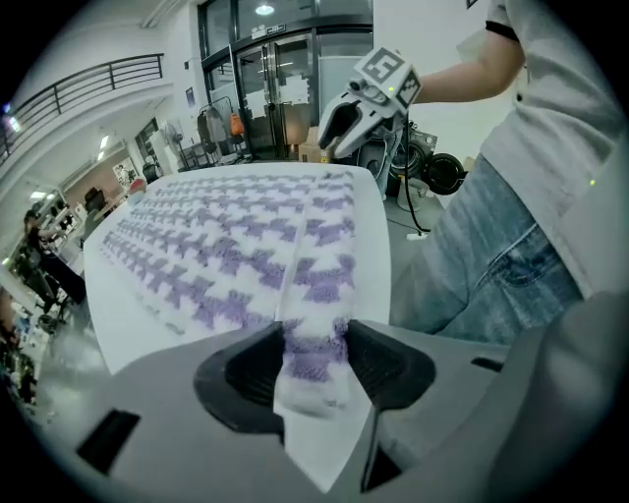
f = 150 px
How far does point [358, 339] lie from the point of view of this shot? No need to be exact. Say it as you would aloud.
Seventy-five millimetres.
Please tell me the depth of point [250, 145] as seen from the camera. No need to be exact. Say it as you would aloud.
Four thousand sixty-nine millimetres.
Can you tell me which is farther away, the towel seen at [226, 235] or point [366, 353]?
The towel seen at [226, 235].
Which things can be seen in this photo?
There is a patterned cloth on a white table, two grippers, a person in jeans, glass doors, a balcony railing and some clothes on a rack.
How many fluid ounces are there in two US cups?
There are 16 US fluid ounces in two US cups.
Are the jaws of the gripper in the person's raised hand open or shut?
Open
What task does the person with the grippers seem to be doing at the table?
Folding or spreading a cloth
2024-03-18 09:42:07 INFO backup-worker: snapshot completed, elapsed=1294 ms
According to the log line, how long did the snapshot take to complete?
The snapshot took 1294 ms to complete.
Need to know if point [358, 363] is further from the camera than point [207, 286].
Nope.
